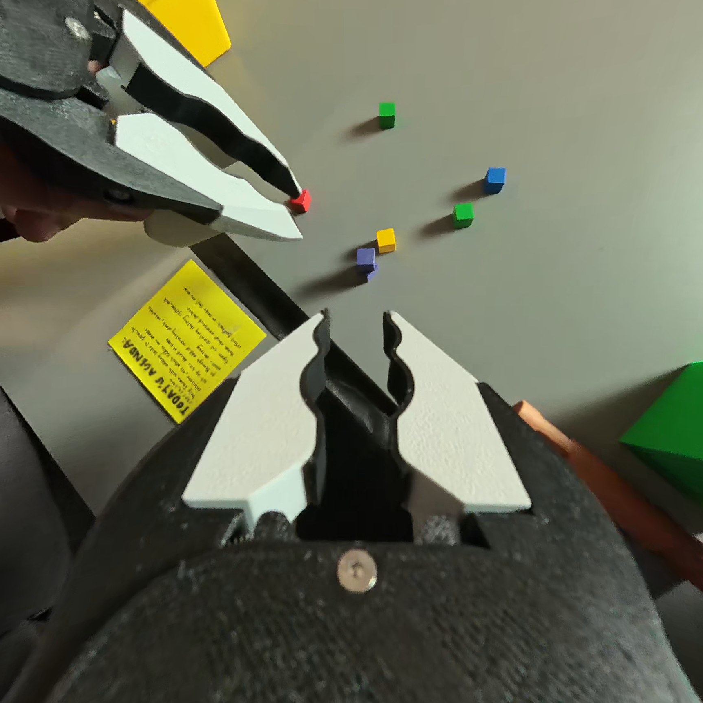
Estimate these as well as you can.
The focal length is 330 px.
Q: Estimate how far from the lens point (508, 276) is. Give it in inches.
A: 7.7
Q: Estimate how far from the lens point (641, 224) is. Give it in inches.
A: 7.4
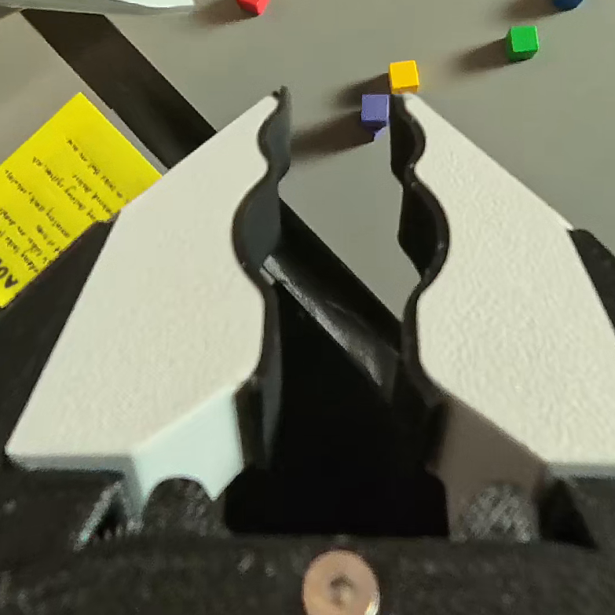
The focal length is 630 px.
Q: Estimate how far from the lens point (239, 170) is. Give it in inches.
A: 4.1
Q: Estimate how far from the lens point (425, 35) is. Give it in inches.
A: 9.3
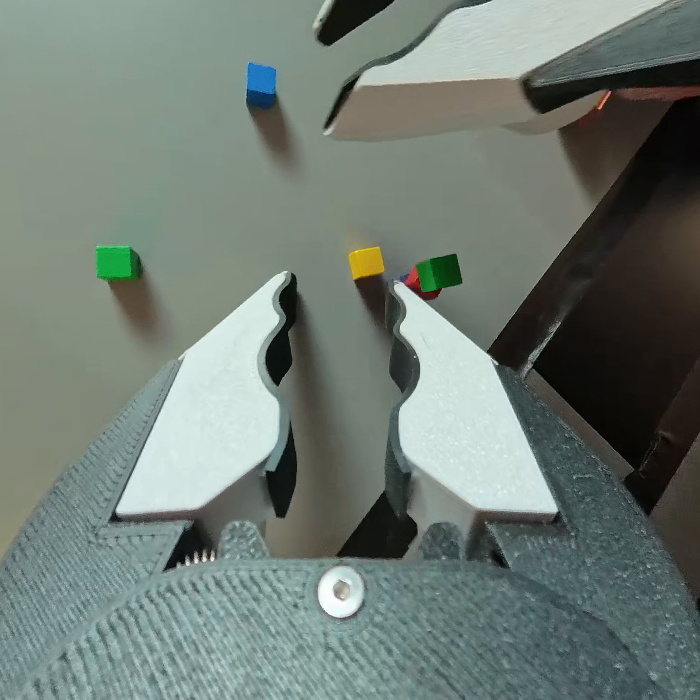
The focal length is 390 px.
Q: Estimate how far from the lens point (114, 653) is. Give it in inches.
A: 1.9
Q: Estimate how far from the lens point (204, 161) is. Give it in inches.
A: 5.5
